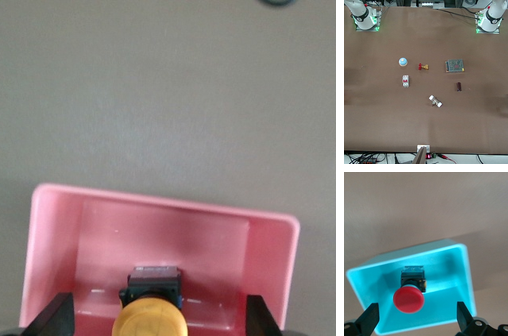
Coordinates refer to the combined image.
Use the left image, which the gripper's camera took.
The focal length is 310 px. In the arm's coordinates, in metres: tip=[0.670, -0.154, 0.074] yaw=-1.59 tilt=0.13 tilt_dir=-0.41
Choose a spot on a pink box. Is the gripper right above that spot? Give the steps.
Pink box: pixel (268, 253)
Where the gripper would land: (162, 303)
Gap right in the image ≈ 0.070 m
Gap up in the image ≈ 0.017 m
Image right, in the arm's axes = (cos(yaw), sin(yaw)) = (cos(-1.59), sin(-1.59)) = (-0.019, -1.000)
Image up, in the arm's axes = (-sin(yaw), cos(yaw)) = (1.000, -0.019)
Move = gap right * image right + gap up * image up = 0.070 * (-0.019, -1.000) + 0.017 * (1.000, -0.019) = (0.016, -0.070) m
Goal = tip + move = (0.670, -0.154) + (0.016, -0.070) = (0.686, -0.224) m
Length of the move = sqrt(0.016^2 + (-0.070)^2) = 0.072 m
Lined up (within 0.02 m)? 0.072 >= 0.02, so no
